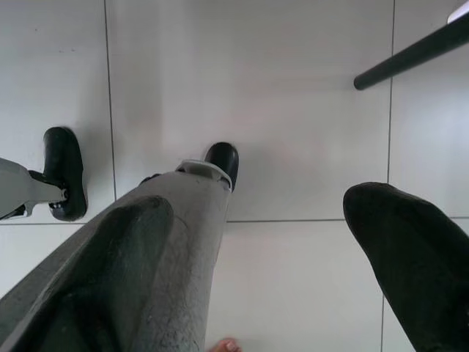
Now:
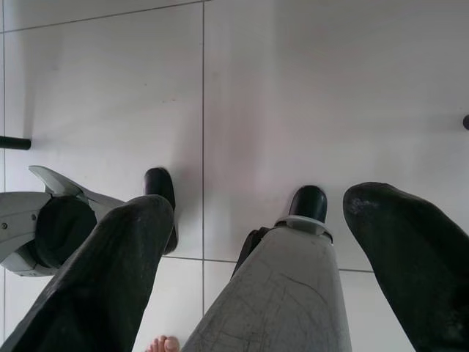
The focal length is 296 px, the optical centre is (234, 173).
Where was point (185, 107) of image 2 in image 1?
[88, 59]
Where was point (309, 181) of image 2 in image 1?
[221, 138]
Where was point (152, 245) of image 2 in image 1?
on the gripper
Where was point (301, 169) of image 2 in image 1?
[213, 126]
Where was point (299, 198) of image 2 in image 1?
[211, 154]
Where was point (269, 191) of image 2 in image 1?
[182, 150]
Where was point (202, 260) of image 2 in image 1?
hidden
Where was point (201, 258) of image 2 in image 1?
hidden
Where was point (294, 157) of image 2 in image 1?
[206, 115]
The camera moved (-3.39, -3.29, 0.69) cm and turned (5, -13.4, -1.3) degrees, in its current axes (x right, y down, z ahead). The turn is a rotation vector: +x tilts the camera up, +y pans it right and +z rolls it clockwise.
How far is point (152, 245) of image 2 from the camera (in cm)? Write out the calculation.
In image 1: it moves with the camera, so can't triangulate
Depth by eye: about 8.6 cm
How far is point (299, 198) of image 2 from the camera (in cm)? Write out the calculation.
In image 1: (211, 154)
Lens distortion: small
Without the rotation = (211, 154) rotated by (-5, 13.4, 1.3) degrees = (281, 180)
Disparity in x = 281 - 299 = -18 px
Pixels from centre = 281 - 234 = 47 px
Depth = (focal length * move right - pixels from centre * move ahead) / disparity = (296 * (-3.39) - 47 * 0.69) / (-18) = (-1003.44 - 32.43) / (-18) = -1035.87 / (-18) = 57.5 cm
